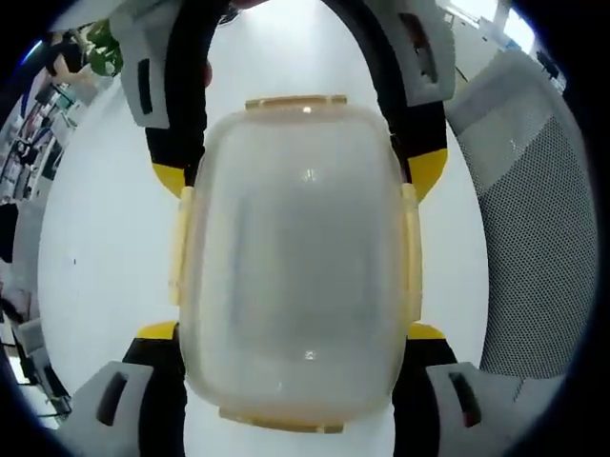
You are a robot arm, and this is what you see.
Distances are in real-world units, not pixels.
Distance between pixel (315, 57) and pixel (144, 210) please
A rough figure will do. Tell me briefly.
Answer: As the crow flies, pixel (315, 57) to pixel (144, 210) is 30 cm.
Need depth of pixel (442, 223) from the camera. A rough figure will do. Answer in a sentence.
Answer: In this image, the depth of pixel (442, 223) is roughly 15 cm.
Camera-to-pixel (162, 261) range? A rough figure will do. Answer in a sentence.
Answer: From the viewpoint of this photo, pixel (162, 261) is 16 cm away.
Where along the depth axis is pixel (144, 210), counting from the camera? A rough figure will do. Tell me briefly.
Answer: Judging by eye, pixel (144, 210) is 18 cm from the camera.
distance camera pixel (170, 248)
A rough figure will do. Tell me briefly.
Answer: The depth at pixel (170, 248) is 16 cm.
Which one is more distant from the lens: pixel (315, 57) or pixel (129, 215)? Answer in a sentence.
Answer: Of pixel (315, 57) and pixel (129, 215), the one with the larger depth is pixel (315, 57).
